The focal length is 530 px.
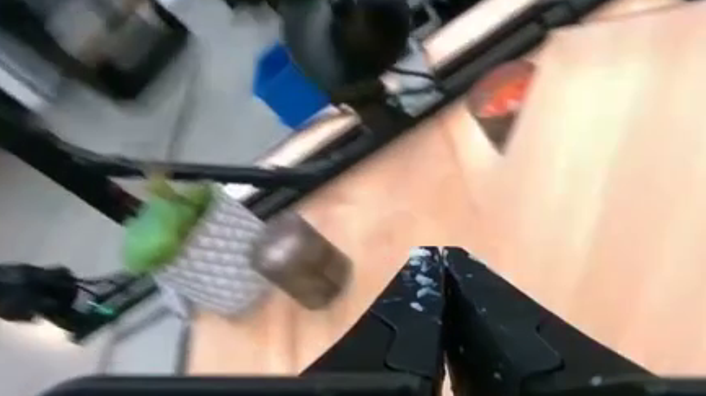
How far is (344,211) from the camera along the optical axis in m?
0.694

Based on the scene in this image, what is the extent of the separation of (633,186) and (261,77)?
264.6cm

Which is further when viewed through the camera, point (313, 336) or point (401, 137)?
point (401, 137)

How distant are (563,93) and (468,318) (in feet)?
1.037

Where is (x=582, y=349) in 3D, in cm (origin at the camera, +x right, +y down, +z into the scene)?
(2.7, 1.8, 6.1)

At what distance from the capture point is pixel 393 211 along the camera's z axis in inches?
24.90

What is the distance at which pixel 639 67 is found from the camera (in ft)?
1.054

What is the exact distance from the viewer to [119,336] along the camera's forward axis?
2813 mm

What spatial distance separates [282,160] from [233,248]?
239mm

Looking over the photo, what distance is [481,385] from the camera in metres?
0.072

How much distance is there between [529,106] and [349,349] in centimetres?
33.7

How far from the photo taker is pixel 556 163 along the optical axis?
318 millimetres

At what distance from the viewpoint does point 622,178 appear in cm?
28.3

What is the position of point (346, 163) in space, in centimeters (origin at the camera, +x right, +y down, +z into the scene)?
(-0.8, -4.9, 74.3)

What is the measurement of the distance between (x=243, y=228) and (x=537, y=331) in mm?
612

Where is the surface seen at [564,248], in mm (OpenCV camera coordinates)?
(115, 27, 280)

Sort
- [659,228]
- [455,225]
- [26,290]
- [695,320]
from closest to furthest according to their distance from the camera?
[695,320]
[659,228]
[455,225]
[26,290]

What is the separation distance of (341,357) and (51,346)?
146.52 inches

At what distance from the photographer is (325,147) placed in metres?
0.789

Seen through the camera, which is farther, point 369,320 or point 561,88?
point 561,88

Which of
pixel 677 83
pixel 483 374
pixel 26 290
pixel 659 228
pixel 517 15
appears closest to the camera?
pixel 483 374

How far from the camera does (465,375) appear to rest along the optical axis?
8.2cm

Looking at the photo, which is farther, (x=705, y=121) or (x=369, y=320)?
(x=705, y=121)
